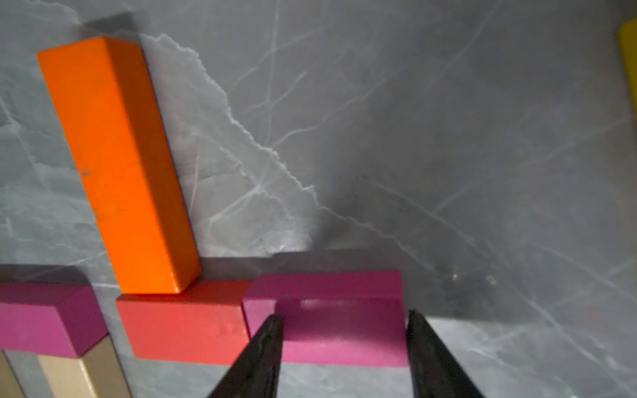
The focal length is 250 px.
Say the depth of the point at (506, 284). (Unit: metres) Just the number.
0.089
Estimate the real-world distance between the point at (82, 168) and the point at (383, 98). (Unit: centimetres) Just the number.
11.3
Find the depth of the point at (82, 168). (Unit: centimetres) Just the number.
10.0
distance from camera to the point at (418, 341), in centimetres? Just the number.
8.0
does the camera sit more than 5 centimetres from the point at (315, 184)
Yes.
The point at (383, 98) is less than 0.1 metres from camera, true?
Yes.
